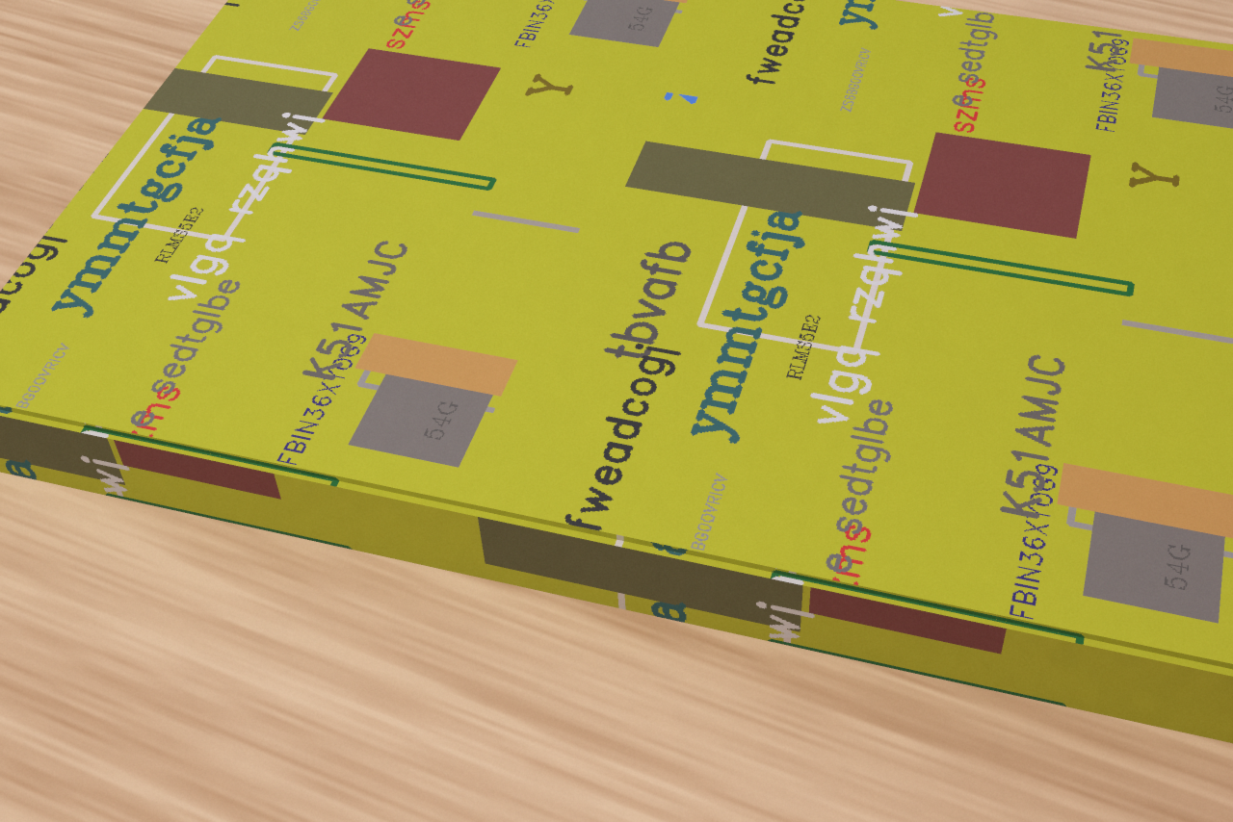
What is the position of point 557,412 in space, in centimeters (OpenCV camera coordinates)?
(-0.8, 0.0, 22.8)

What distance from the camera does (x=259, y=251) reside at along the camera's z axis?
252mm

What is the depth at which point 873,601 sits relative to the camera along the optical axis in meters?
0.206

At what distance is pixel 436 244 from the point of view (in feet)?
0.826

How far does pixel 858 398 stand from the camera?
0.227 meters

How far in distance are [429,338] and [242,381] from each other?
0.026m

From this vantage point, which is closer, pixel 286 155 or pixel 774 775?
pixel 774 775

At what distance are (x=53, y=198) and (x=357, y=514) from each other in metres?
0.098

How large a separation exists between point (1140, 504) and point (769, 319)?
0.056m

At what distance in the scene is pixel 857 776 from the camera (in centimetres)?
20.5

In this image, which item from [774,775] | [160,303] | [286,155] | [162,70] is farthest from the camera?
[162,70]

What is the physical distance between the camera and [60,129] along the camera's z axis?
11.74 inches

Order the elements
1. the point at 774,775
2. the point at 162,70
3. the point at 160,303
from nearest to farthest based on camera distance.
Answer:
the point at 774,775
the point at 160,303
the point at 162,70

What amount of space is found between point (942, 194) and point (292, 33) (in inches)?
4.51

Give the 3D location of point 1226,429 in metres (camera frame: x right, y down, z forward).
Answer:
(0.079, 0.002, 0.221)

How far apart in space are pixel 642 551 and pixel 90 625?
0.075 metres

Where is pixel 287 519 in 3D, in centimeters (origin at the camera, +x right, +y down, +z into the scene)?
(-4.5, 1.5, 23.1)

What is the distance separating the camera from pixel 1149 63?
27.5 centimetres

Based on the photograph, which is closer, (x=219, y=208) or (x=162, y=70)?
(x=219, y=208)

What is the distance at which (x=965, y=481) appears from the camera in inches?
8.53

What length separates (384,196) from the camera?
260 millimetres

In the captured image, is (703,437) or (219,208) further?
(219,208)

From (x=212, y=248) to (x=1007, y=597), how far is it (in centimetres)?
12.7
